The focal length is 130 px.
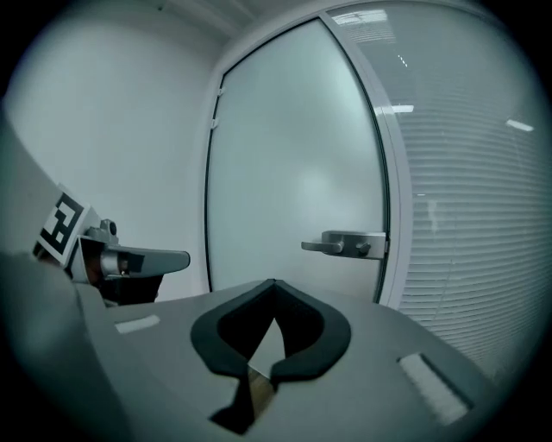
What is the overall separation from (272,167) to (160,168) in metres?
0.69

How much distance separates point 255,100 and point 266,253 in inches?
28.36

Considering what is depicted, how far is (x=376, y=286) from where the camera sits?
27.2 cm

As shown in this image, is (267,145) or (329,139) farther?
(267,145)

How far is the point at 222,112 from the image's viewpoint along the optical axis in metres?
0.67

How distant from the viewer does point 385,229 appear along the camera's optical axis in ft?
0.87

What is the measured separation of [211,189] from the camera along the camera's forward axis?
702 mm

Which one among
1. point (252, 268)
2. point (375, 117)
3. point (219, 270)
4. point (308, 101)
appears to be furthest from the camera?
point (219, 270)

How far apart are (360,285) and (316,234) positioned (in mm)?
191

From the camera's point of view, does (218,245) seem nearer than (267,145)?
No

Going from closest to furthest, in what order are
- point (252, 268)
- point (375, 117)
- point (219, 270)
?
point (375, 117) → point (252, 268) → point (219, 270)

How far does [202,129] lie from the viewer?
0.72 meters

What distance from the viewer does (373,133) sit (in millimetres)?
264

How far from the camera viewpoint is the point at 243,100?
0.56 metres

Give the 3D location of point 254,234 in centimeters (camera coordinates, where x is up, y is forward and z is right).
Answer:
(-6.2, 51.8, -9.3)

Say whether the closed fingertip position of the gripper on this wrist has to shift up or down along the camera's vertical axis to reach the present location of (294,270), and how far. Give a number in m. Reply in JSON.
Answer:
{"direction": "down", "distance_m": 0.120}

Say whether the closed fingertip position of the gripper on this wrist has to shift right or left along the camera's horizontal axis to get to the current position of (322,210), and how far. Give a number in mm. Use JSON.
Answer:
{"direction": "right", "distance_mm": 138}

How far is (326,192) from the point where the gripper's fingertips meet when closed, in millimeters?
317

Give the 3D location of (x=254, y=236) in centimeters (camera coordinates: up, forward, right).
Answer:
(-6.9, 51.8, -9.3)

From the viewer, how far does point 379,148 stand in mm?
259

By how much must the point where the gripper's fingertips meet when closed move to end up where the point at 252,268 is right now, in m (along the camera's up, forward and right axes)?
(-0.155, 0.421, -0.098)

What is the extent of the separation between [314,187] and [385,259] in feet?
0.90

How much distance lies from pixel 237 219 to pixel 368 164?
20.72 inches

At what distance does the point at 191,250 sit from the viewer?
0.71 metres

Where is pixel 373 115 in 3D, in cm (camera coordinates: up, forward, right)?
(28.3, 24.8, 26.4)

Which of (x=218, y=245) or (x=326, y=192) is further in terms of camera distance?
(x=218, y=245)

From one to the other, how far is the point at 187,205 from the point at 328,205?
2.552 feet
